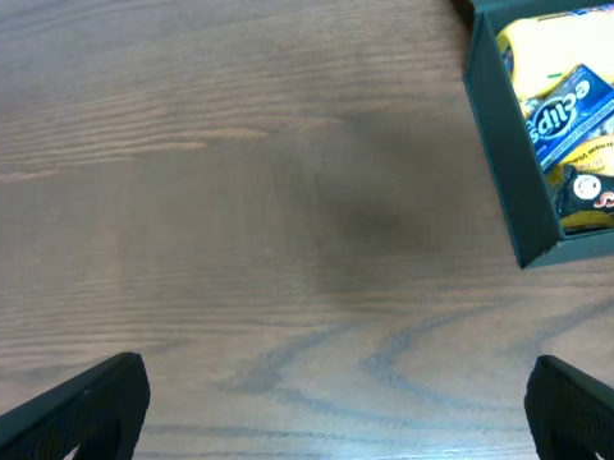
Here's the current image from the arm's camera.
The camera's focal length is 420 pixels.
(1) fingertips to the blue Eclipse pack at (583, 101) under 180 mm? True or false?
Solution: false
